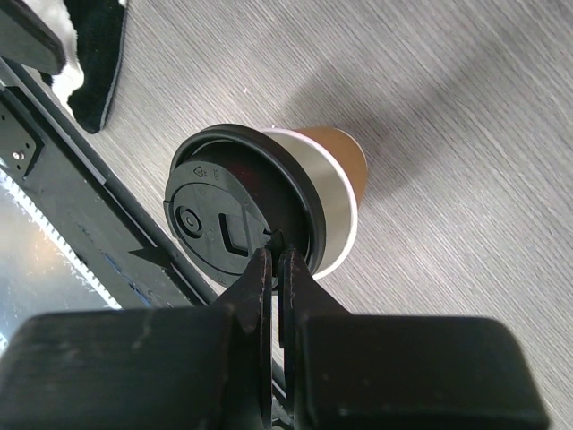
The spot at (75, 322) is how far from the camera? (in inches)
Roughly 1.3 in.
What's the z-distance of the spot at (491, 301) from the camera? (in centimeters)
Somewhere near 25.4 cm.
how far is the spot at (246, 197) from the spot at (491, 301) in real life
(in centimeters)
Roughly 21.3 cm.
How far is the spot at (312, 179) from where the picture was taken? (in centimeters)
15.5 cm.
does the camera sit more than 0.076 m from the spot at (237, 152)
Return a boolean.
true
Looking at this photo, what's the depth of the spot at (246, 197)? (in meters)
About 0.140 m from the camera.
